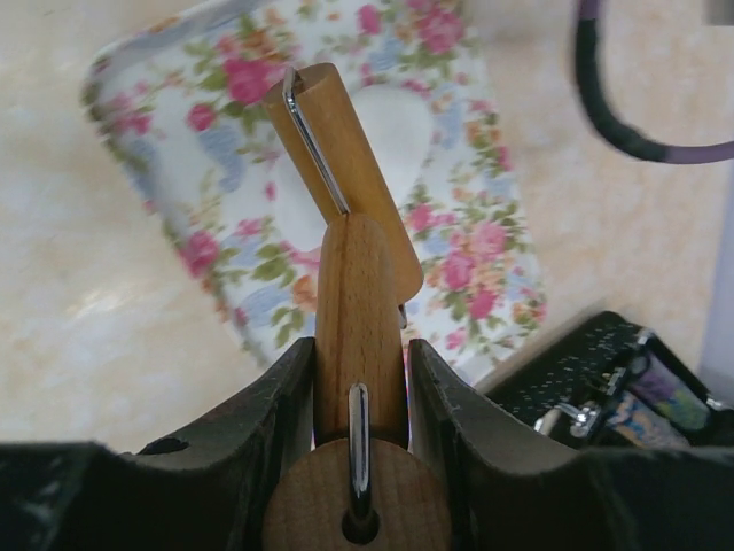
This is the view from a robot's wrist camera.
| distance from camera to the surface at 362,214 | 175 mm |
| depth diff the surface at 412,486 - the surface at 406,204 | -240 mm |
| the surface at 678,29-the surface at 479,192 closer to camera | The surface at 479,192 |
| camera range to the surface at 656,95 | 422 mm |
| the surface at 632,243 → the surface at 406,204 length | 264 mm |
